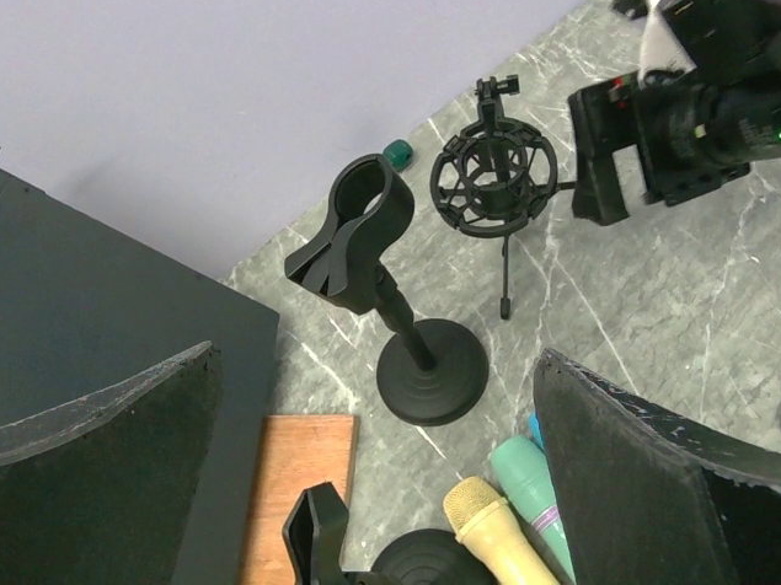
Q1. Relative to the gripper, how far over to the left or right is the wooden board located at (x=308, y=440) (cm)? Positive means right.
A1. -8.3

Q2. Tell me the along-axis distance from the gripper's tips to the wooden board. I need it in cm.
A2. 13.0

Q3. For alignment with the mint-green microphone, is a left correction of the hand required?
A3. No.

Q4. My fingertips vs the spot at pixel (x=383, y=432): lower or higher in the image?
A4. Higher.

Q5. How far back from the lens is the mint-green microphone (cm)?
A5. 42.0

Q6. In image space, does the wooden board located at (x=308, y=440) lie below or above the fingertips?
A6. Below.

